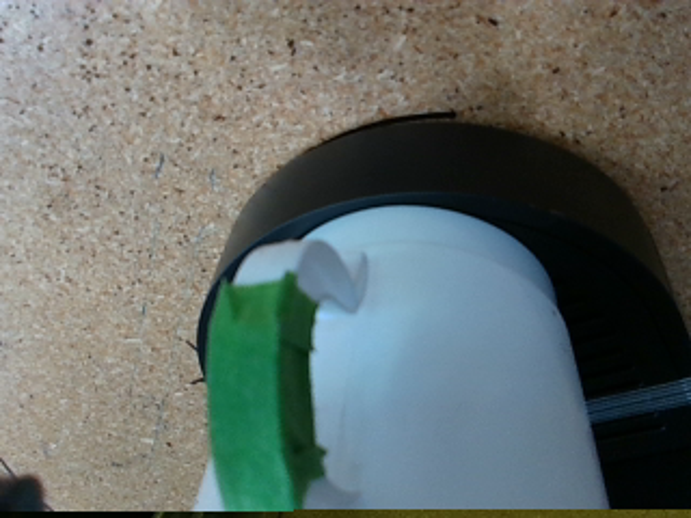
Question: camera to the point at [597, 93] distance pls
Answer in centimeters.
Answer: 14.3 cm

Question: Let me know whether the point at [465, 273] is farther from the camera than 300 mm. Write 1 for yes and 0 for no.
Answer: 0

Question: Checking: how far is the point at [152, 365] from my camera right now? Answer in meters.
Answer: 0.224 m

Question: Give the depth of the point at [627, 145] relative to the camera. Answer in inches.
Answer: 5.9 in

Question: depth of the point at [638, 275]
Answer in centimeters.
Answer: 13.6 cm

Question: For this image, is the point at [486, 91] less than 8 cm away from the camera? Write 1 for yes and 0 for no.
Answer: 0

